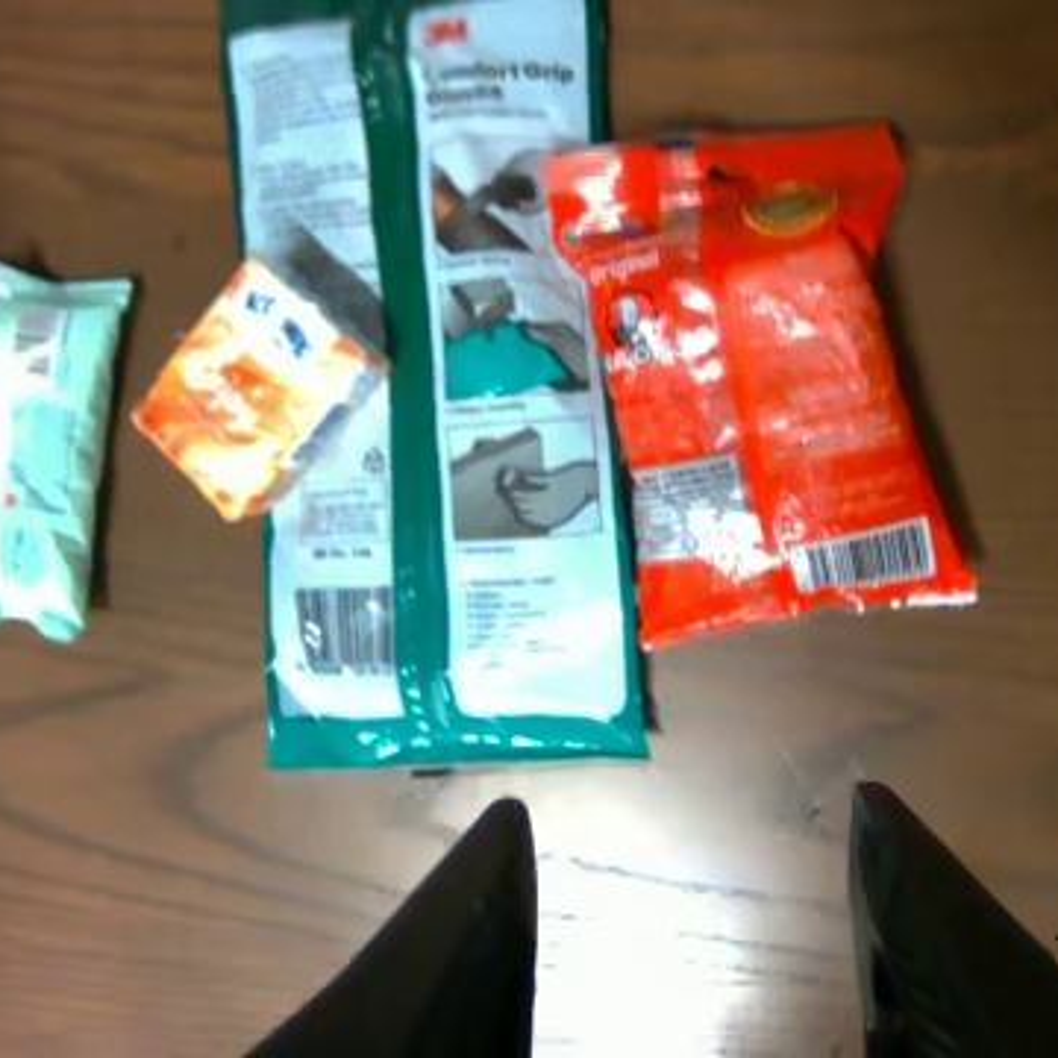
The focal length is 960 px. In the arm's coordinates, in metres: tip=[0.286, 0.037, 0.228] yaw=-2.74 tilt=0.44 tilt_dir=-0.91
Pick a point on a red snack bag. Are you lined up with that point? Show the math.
Red snack bag: at (739, 383)
Where the gripper would land: (754, 624)
Error right in the image: about -0.004 m
Error up in the image: about 0.078 m
Image right, in the arm's axes = (cos(yaw), sin(yaw)) = (cos(-2.74), sin(-2.74)) = (-0.920, -0.391)
Image up, in the arm's axes = (-sin(yaw), cos(yaw)) = (0.391, -0.920)
Move = error right * image right + error up * image up = -0.004 * (-0.920, -0.391) + 0.078 * (0.391, -0.920) = (0.034, -0.070) m
Goal = tip + move = (0.286, 0.037) + (0.034, -0.070) = (0.320, -0.033) m
Distance to move = sqrt(0.034^2 + (-0.070)^2) = 0.078 m
Lined up (within 0.02 m)? 0.078 >= 0.02, so no
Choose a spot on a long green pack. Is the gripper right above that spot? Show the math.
Long green pack: at (445, 383)
Where the gripper would land: (754, 624)
Error right in the image: about -0.103 m
Error up in the image: about 0.081 m
Image right, in the arm's axes = (cos(yaw), sin(yaw)) = (cos(-2.74), sin(-2.74)) = (-0.920, -0.391)
Image up, in the arm's axes = (-sin(yaw), cos(yaw)) = (0.391, -0.920)
Move = error right * image right + error up * image up = -0.103 * (-0.920, -0.391) + 0.081 * (0.391, -0.920) = (0.126, -0.034) m
Goal = tip + move = (0.286, 0.037) + (0.126, -0.034) = (0.412, 0.003) m
Distance to move = sqrt(0.126^2 + (-0.034)^2) = 0.131 m
Lined up (within 0.02 m)? 0.131 >= 0.02, so no
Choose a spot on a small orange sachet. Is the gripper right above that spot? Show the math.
Small orange sachet: at (257, 398)
Where the gripper would land: (754, 624)
Error right in the image: about -0.159 m
Error up in the image: about 0.074 m
Image right, in the arm's axes = (cos(yaw), sin(yaw)) = (cos(-2.74), sin(-2.74)) = (-0.920, -0.391)
Image up, in the arm's axes = (-sin(yaw), cos(yaw)) = (0.391, -0.920)
Move = error right * image right + error up * image up = -0.159 * (-0.920, -0.391) + 0.074 * (0.391, -0.920) = (0.175, -0.006) m
Goal = tip + move = (0.286, 0.037) + (0.175, -0.006) = (0.461, 0.031) m
Distance to move = sqrt(0.175^2 + (-0.006)^2) = 0.175 m
Lined up (within 0.02 m)? 0.175 >= 0.02, so no
